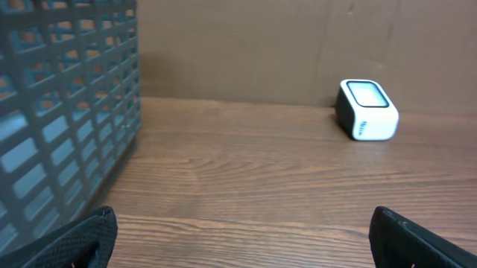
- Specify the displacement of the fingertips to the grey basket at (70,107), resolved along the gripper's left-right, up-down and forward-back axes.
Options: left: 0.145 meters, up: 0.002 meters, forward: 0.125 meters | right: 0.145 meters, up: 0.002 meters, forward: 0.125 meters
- left: 0.145 meters, up: 0.002 meters, forward: 0.125 meters
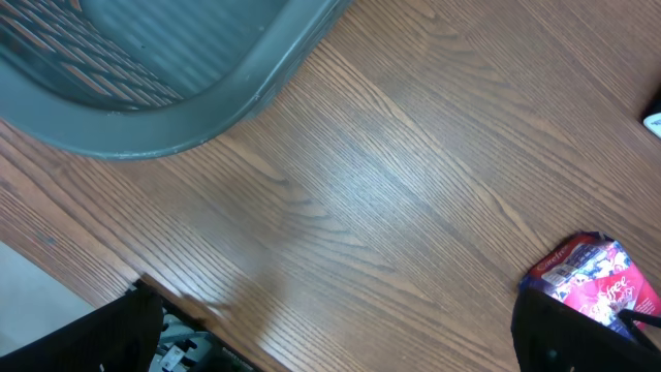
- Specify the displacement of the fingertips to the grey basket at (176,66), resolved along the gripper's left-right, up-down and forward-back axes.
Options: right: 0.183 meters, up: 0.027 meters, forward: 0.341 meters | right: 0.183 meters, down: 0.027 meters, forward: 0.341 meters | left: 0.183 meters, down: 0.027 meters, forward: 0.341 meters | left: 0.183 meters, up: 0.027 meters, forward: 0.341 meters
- left: 0.183 meters, up: 0.027 meters, forward: 0.341 meters
